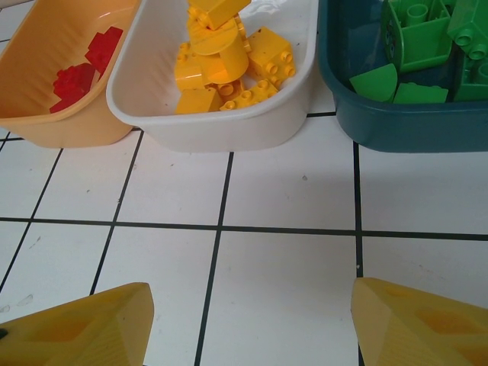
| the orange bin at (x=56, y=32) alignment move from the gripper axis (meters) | left: 0.234, up: 0.078 |
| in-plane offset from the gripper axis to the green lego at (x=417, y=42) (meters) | right: 0.119, up: 0.069 |
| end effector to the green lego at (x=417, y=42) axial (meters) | 0.164 |
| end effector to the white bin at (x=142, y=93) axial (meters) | 0.213 |
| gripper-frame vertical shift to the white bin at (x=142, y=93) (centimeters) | up: 2.6 |
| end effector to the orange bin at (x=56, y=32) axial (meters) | 0.345 |
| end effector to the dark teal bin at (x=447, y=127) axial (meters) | 0.094 |
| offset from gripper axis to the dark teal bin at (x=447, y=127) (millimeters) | right: 110, up: 28 |
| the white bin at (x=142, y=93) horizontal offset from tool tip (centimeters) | left: 9.4 |
